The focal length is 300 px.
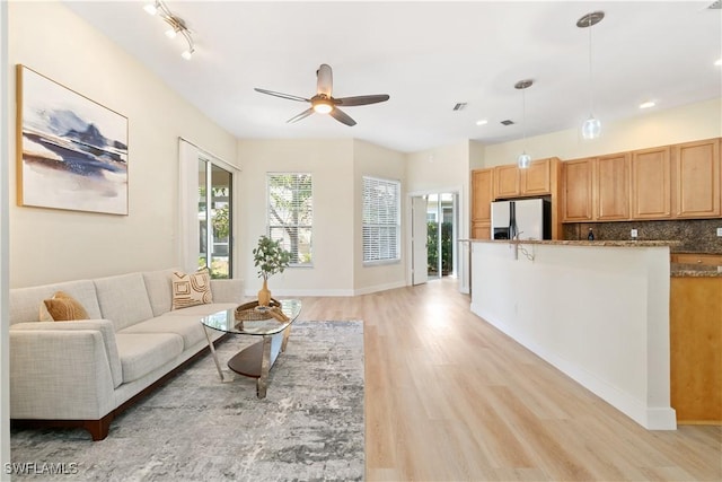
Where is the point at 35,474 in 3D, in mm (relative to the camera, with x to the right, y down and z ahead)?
(-1628, 1168, 1490)

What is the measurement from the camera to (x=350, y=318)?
428 cm

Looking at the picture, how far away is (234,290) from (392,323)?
208cm

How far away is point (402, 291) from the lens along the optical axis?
6.34 metres

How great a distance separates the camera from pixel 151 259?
3.43 metres

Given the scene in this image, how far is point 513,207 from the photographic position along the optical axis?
17.6 ft

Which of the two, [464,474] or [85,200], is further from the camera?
[85,200]

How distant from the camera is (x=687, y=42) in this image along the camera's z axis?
9.55ft

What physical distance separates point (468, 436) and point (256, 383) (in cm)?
158

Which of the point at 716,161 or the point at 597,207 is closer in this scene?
the point at 716,161

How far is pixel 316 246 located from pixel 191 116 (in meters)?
2.95

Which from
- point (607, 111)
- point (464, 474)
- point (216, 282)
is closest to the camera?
point (464, 474)

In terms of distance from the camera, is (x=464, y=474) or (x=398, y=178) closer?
(x=464, y=474)

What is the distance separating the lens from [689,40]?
288 cm

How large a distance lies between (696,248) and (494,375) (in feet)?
13.3

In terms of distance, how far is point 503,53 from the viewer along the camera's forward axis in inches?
121

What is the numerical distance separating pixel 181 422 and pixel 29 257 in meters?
1.65

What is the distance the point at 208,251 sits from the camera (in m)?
4.73

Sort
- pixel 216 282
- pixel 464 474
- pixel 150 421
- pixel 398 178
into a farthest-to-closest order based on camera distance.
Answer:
1. pixel 398 178
2. pixel 216 282
3. pixel 150 421
4. pixel 464 474

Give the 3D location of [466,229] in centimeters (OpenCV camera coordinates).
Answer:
(218, -23, 615)

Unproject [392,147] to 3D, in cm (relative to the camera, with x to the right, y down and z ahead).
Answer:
(68, -206, 655)

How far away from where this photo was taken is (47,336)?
166cm

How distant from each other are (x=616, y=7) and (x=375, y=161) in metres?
4.32
